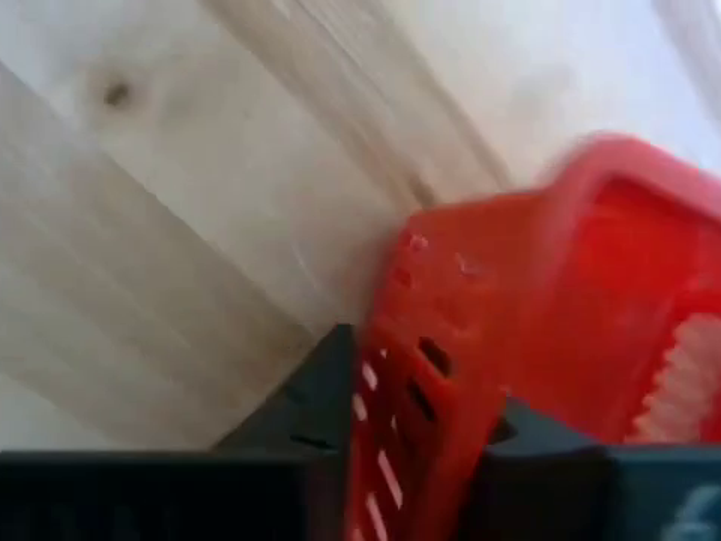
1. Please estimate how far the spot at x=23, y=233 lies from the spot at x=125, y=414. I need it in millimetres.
39 millimetres.
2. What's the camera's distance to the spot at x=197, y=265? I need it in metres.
0.094 metres.
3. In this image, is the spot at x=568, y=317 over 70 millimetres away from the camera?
Yes.
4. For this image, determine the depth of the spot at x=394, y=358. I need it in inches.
3.8 inches.
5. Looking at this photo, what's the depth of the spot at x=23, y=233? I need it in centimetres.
8.3 centimetres.
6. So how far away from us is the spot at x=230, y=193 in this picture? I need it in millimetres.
93 millimetres.
